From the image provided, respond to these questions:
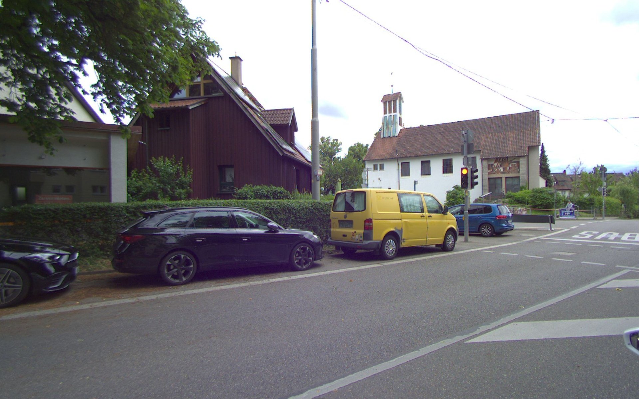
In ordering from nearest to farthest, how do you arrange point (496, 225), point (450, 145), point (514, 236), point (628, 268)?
point (628, 268) → point (514, 236) → point (496, 225) → point (450, 145)

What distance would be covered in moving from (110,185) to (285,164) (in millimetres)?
7713

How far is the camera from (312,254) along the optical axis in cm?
771

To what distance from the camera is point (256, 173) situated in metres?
16.2

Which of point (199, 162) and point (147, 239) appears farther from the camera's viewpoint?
point (199, 162)

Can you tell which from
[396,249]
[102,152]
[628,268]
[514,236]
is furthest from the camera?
[514,236]

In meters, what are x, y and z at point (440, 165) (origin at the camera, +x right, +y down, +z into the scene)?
(18.05, -5.41, 50.08)

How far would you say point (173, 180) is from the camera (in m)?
14.3

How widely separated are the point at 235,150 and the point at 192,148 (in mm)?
1983

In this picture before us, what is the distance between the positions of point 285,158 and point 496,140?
3972 cm

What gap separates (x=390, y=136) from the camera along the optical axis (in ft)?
190

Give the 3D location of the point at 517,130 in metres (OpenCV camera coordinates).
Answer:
(27.44, -9.63, 46.06)

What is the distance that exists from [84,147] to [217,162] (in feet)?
19.0

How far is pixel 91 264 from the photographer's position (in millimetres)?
7302

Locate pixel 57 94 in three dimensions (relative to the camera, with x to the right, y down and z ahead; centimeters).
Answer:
(-640, -249, 793)

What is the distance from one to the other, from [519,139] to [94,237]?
4943 centimetres

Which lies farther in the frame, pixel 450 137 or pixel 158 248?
pixel 450 137

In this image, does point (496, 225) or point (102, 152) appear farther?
point (496, 225)

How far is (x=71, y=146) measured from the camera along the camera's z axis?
38.6 ft

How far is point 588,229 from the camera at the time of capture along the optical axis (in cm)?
1681

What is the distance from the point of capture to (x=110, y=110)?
298 inches

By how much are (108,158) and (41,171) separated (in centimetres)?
592

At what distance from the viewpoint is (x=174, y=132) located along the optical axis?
610 inches
